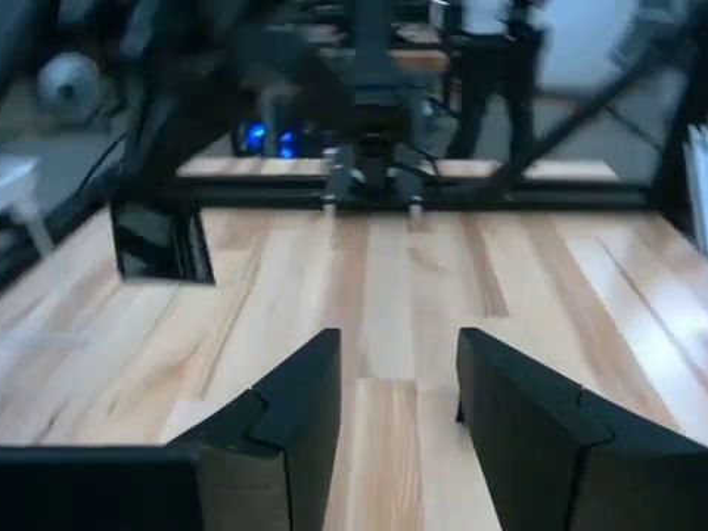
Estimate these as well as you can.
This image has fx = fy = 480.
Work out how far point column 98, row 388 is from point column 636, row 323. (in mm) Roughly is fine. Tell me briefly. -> About 447 mm apart.
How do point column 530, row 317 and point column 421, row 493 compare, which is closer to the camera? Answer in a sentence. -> Point column 421, row 493 is closer.
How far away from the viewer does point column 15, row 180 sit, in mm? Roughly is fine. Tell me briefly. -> Estimated at 317 mm.
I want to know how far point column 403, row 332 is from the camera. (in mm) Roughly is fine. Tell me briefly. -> 411 mm from the camera.
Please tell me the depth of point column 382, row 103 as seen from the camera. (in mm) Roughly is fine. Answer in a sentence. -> It's roughly 547 mm from the lens.
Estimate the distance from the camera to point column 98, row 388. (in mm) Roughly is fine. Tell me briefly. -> Close to 364 mm.
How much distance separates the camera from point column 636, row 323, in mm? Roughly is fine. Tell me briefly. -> 411 mm.
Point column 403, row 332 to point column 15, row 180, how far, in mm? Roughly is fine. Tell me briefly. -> Roughly 305 mm in a straight line.
